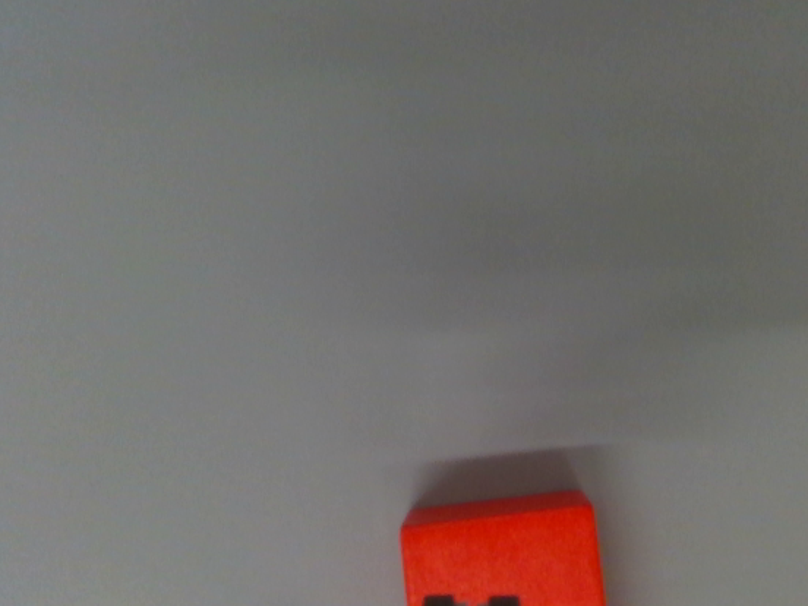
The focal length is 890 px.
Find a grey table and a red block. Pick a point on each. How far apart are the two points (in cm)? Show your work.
Grey table: pixel (439, 226), depth ≈ 22.2 cm
Red block: pixel (504, 577), depth ≈ 20.2 cm
Offset in the image plane ≈ 8.3 cm
Depth offset = 22.2 - 20.2 = 2.0 cm
Distance = √(offset in the image plane² + depth offset²) = √(8.3² + 2.0²) = 8.5 cm
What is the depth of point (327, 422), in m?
0.221
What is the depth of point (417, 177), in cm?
22.2
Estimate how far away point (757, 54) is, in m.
0.222
